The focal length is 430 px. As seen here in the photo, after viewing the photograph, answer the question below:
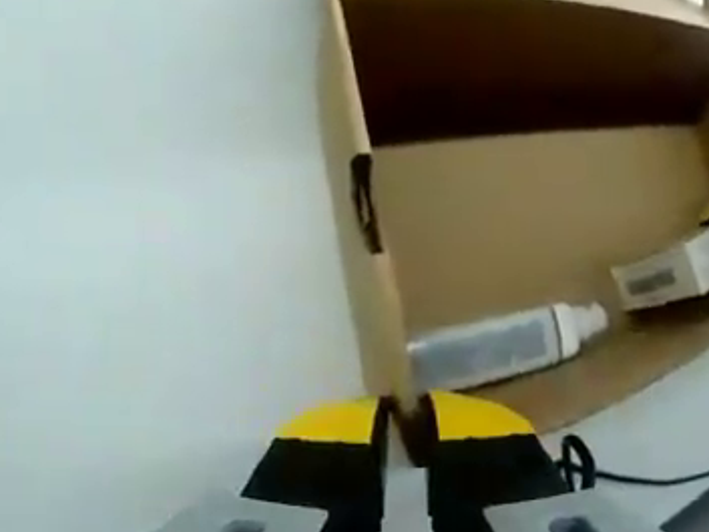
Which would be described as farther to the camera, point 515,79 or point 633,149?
point 633,149

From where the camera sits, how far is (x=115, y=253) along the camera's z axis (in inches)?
7.45

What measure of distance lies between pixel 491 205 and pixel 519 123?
2.15 inches

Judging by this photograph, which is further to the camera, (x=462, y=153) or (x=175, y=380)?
(x=462, y=153)

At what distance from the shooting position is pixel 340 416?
0.099 metres

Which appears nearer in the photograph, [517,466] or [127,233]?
[517,466]

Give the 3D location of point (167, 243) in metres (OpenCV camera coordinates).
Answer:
(-0.091, -0.008, 0.193)

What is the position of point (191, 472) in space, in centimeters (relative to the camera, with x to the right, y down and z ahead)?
(-8.1, 10.2, 17.9)

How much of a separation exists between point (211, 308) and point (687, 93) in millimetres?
328

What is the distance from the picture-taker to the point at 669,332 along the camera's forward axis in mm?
164

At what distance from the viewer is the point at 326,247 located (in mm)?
200

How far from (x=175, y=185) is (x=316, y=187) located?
0.236 feet

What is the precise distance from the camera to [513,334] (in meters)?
0.171

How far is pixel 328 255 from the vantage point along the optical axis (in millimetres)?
200

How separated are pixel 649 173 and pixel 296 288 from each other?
0.754ft

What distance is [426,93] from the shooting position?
187 millimetres

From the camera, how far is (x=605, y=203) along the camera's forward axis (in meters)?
0.215

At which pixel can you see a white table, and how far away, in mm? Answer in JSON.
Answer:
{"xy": [51, 231], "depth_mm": 186}

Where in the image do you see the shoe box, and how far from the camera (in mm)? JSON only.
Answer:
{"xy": [352, 131], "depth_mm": 114}

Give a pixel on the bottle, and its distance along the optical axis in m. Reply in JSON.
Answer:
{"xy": [503, 346], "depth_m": 0.170}
